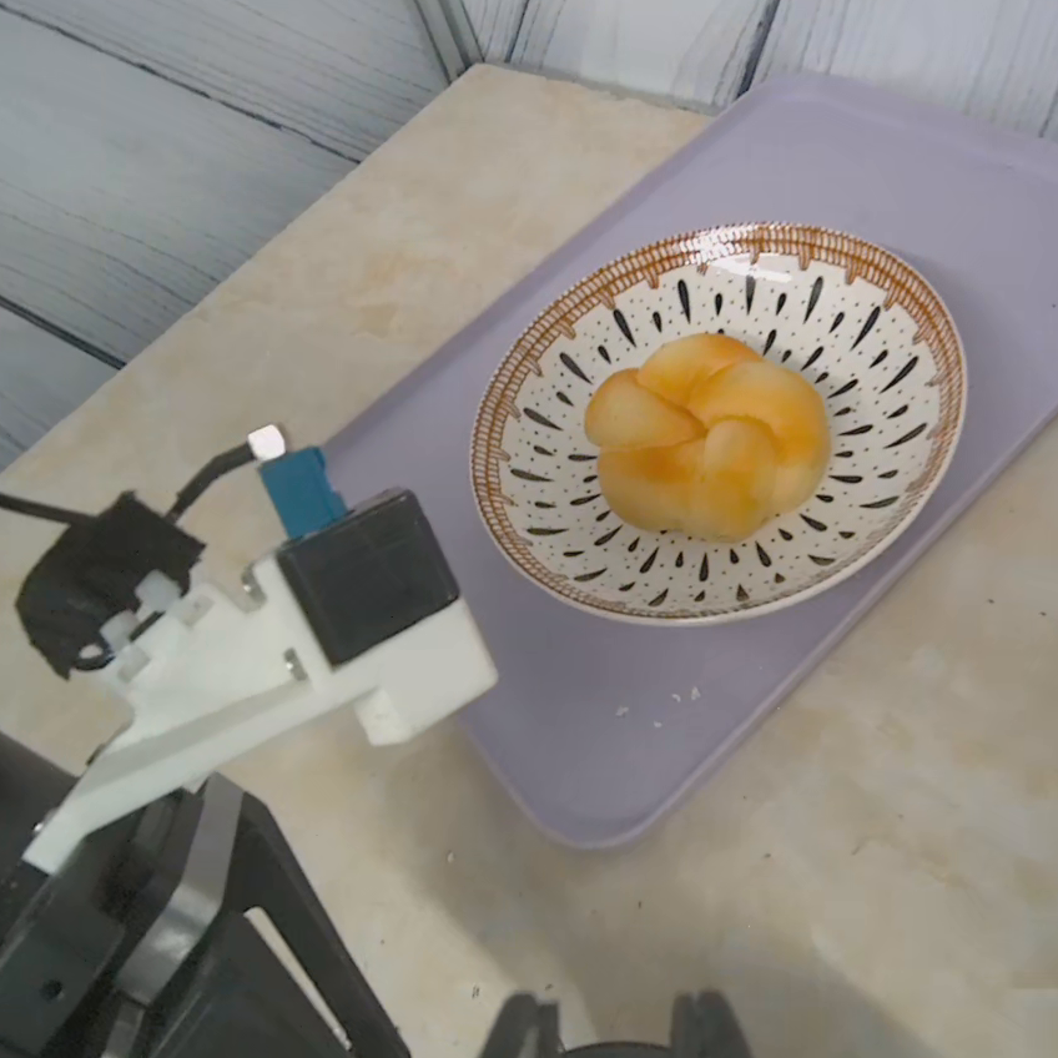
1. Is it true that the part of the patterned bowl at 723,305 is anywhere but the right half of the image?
No.
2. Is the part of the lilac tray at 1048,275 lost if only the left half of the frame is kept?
Yes.
